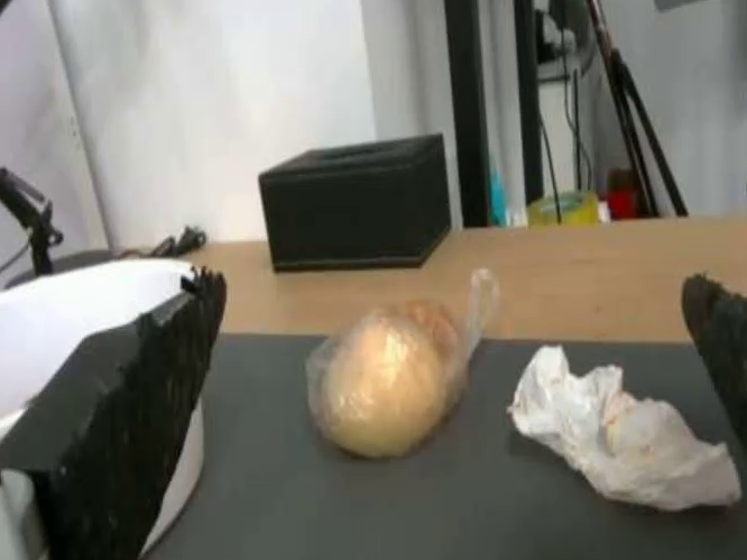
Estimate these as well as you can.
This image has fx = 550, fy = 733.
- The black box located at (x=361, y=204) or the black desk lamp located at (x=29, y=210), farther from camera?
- The black desk lamp is deeper.
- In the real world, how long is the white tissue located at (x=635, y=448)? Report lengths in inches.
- Roughly 4.7 inches at its longest.
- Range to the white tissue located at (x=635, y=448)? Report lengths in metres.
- 0.277 metres.
